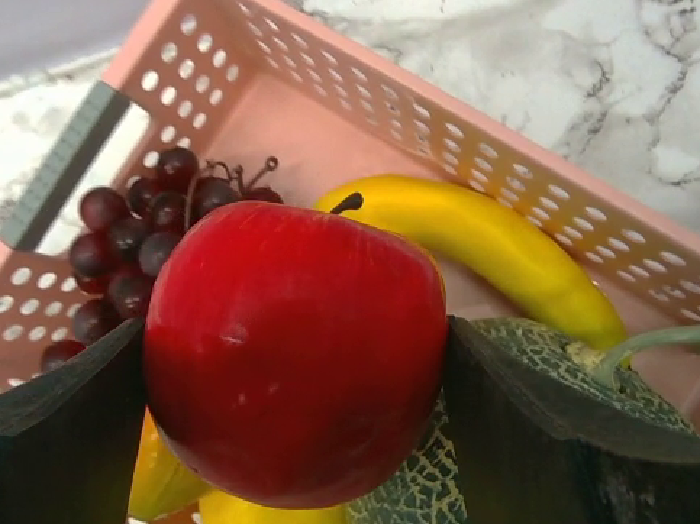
What's the camera's distance to the green melon located at (436, 516)?

15.9 cm

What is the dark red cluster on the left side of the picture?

A bunch of grapes

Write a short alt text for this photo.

A dark gripper holds a red apple above a pink basket of fruit.

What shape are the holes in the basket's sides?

Round to oval

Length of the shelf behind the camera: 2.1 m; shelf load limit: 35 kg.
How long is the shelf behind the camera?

2.1 m

Is the banana located at (492, 246) more than 19 cm from where the picture was taken? Write 1 for yes and 0 for no.

1

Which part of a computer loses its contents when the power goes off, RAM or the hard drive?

RAM

Measure how far the green melon located at (436, 516) and the banana located at (492, 246) are from each other.

12.3 cm

